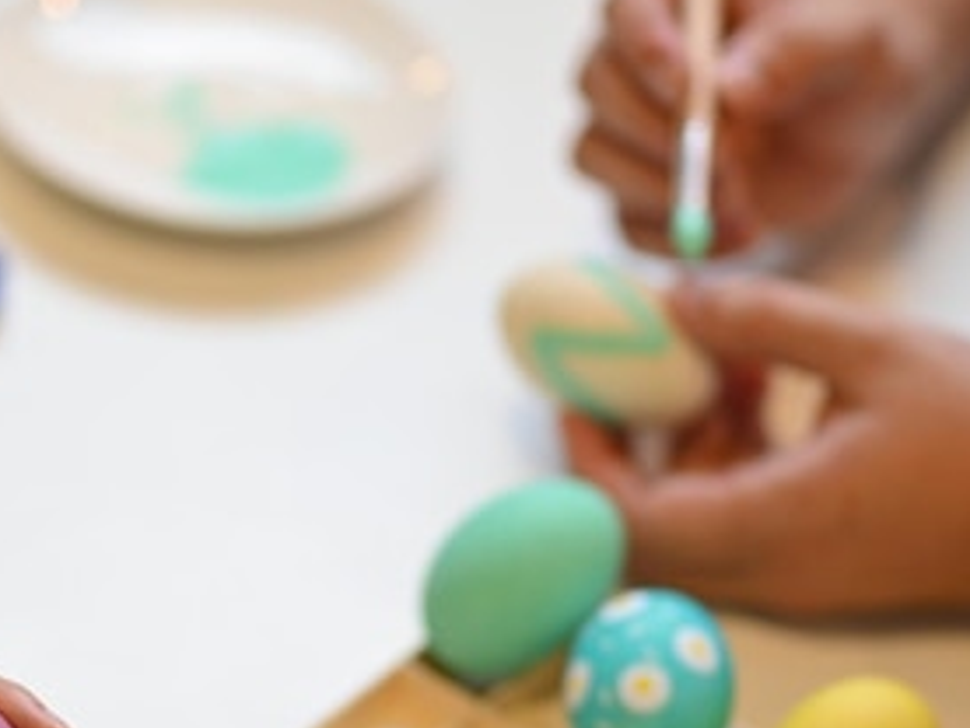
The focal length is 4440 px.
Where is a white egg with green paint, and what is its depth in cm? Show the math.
Location: (604, 344)
Edges: (509, 285), (709, 404)
Span in the image = √((709 - 509)² + (404 - 285)²) = 233 px
True span ≈ 5.9 cm
Depth = focal length × true span / span in the image = 4440 × 5.9 / 233 = 112.4 cm
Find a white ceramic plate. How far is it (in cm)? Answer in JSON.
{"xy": [215, 89], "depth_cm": 125.9}
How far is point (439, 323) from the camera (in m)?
1.197
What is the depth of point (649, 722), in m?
1.029
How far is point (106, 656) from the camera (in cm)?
107.0
